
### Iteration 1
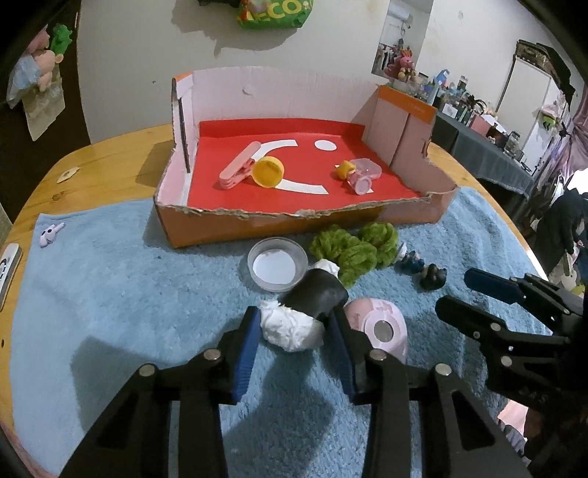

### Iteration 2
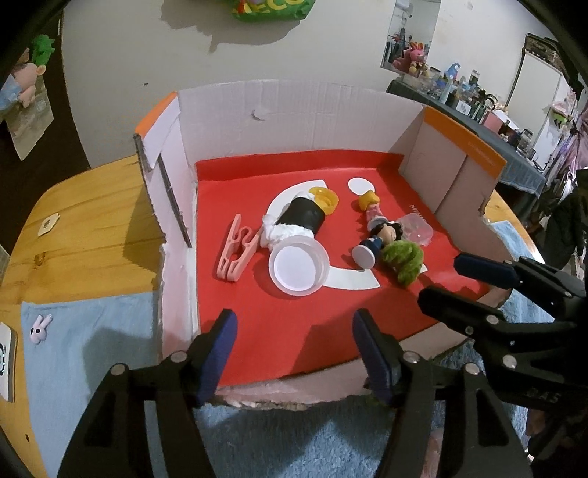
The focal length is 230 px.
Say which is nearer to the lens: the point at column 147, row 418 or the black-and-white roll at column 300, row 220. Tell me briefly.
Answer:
The point at column 147, row 418 is in front.
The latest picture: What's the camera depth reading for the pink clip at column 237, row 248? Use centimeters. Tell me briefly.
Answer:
Around 16.9 cm.
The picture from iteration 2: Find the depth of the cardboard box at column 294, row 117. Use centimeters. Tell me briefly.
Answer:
About 19.5 cm from the camera.
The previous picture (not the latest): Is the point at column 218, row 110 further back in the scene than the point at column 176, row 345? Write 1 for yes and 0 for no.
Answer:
1
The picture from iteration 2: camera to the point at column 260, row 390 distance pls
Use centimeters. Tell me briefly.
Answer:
10.3 cm from the camera.
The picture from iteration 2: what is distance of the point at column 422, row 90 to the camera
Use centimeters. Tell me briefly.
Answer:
The camera is 80.7 cm from the point at column 422, row 90.
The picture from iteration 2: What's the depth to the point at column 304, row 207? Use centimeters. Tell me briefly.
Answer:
Close to 18.5 cm.
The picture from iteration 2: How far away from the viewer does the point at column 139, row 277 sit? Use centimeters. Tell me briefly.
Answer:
Estimated at 15.9 cm.
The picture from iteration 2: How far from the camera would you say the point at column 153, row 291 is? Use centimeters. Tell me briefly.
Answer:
Looks like 15.3 cm.
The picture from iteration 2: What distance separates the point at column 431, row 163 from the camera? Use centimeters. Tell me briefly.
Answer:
Maybe 22.2 cm.
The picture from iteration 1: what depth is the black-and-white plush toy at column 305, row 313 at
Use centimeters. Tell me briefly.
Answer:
It's about 12.4 cm away.
